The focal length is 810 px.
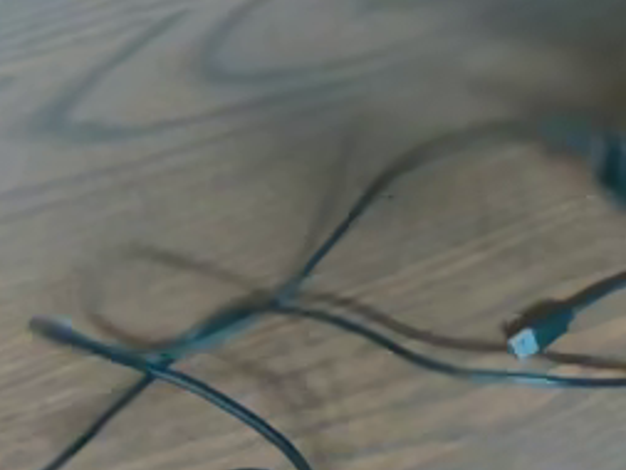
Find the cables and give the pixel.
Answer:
(263, 307)

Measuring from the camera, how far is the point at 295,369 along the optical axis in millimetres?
391

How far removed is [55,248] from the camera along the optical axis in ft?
1.424

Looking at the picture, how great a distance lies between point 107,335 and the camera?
413 millimetres

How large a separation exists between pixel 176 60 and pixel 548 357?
0.261 metres

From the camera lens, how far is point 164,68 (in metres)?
0.464

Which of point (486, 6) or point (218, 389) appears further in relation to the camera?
point (486, 6)

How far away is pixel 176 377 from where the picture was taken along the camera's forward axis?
399 millimetres

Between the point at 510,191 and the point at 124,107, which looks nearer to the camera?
the point at 510,191

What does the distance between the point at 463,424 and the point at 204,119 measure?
0.214m

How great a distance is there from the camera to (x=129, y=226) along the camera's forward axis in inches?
17.02

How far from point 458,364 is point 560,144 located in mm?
129

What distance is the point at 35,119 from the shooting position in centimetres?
46.4

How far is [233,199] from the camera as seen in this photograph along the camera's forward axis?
42.9 centimetres

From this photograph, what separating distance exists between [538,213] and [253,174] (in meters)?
0.150

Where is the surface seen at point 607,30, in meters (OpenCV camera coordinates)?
(0.163, -0.113, 0.431)

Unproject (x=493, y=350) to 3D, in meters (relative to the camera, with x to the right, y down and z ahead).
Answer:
(0.087, 0.055, 0.380)

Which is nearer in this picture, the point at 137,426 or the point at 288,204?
the point at 137,426
